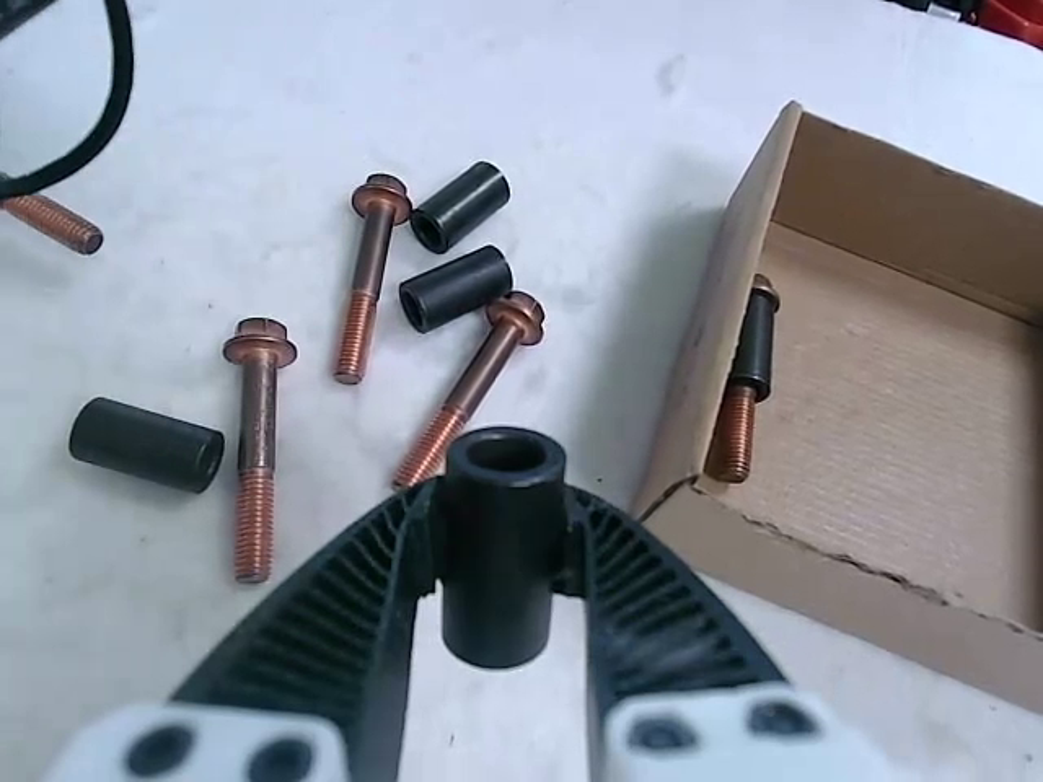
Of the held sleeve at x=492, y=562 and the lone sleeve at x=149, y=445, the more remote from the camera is the lone sleeve.
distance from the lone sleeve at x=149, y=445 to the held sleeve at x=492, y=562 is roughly 5 in
